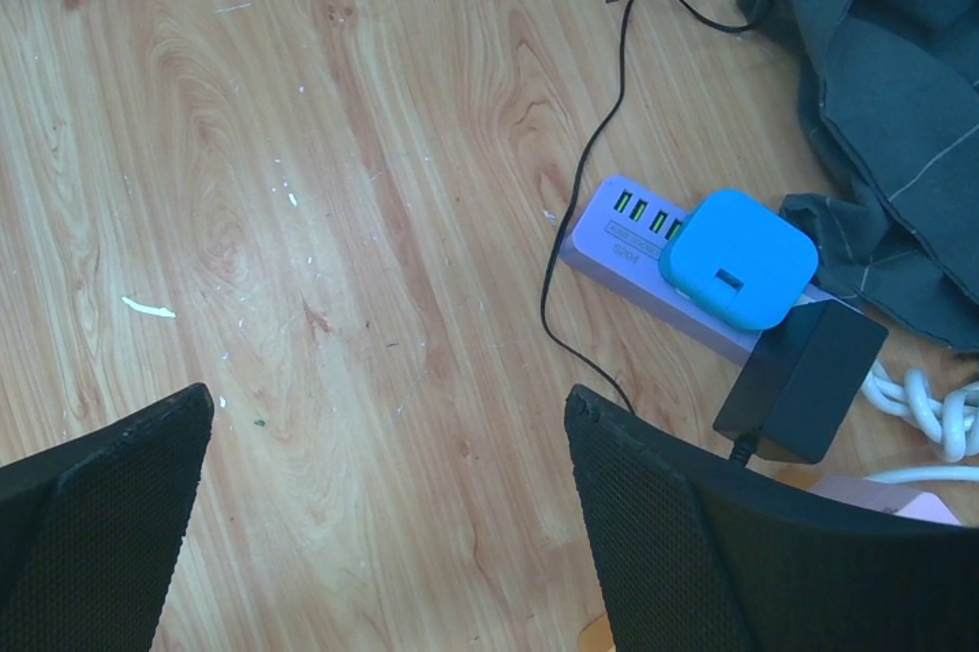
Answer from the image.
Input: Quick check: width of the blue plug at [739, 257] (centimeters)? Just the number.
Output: 6.7
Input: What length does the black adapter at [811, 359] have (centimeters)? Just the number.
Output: 7.9
